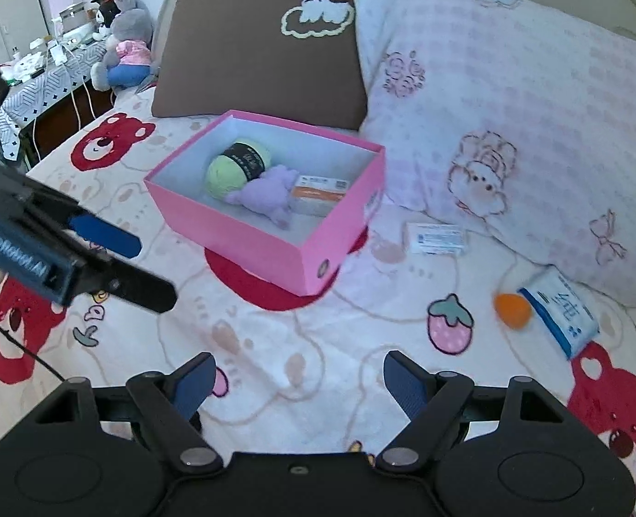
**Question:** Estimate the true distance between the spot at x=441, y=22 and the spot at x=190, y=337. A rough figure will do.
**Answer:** about 549 mm

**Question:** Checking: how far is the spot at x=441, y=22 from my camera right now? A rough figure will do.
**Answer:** about 377 mm

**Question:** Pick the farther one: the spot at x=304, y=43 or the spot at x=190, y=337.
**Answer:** the spot at x=304, y=43

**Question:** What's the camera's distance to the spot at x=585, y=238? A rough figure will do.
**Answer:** about 365 mm

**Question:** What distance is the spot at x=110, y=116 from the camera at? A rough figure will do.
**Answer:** about 787 mm

